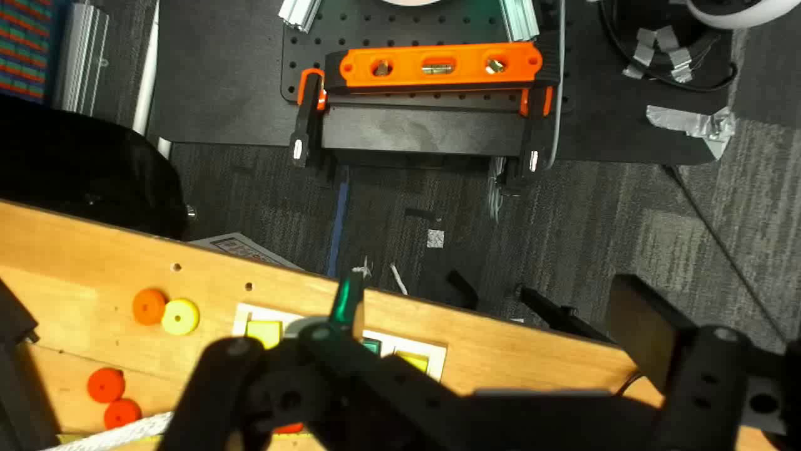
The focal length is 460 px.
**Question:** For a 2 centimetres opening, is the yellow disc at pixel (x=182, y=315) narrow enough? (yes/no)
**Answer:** no

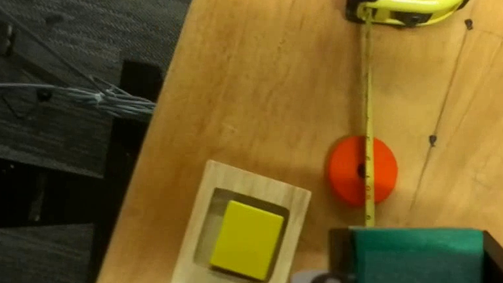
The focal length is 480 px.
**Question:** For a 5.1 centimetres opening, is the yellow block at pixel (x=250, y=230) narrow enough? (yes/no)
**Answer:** yes

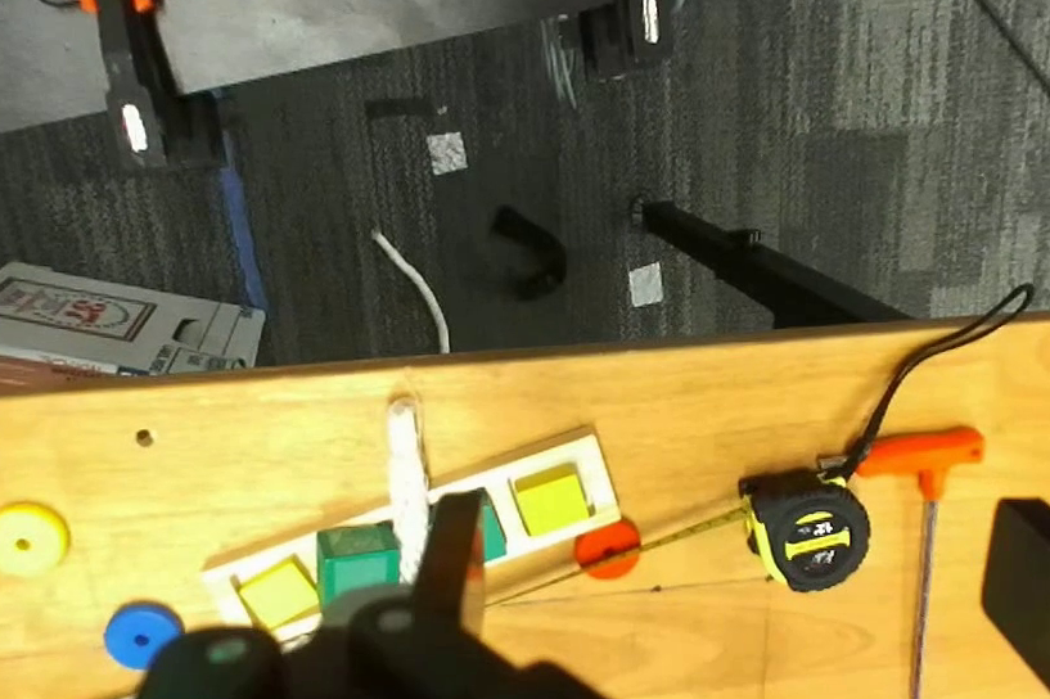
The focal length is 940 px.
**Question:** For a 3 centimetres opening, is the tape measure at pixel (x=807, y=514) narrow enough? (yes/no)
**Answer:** no

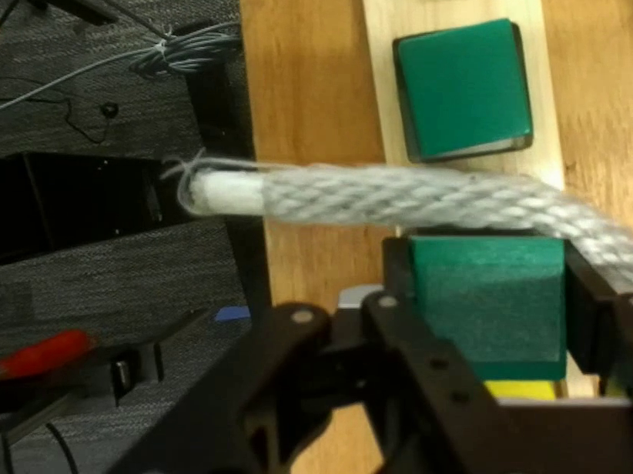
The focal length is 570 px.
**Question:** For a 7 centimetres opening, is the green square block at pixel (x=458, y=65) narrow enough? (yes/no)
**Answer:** yes

